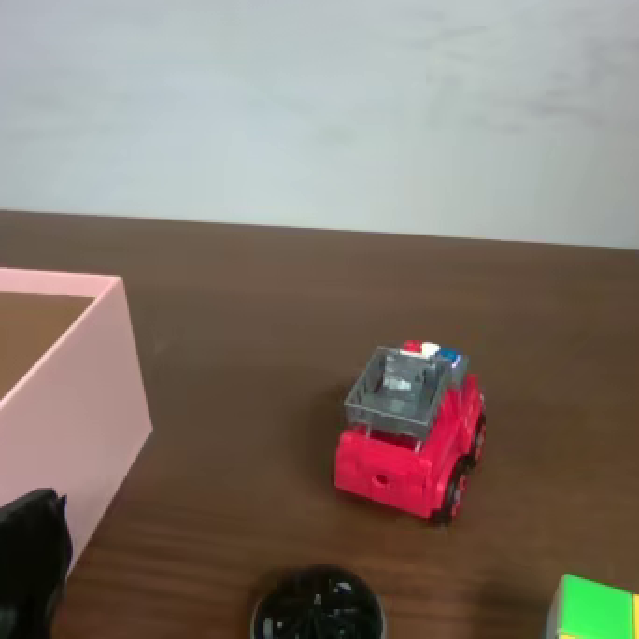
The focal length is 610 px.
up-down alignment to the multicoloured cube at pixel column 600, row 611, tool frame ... 0.112 m down
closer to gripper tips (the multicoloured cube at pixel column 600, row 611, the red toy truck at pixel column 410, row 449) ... the multicoloured cube
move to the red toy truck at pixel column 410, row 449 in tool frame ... 0.021 m right, 0.103 m down and 0.148 m forward
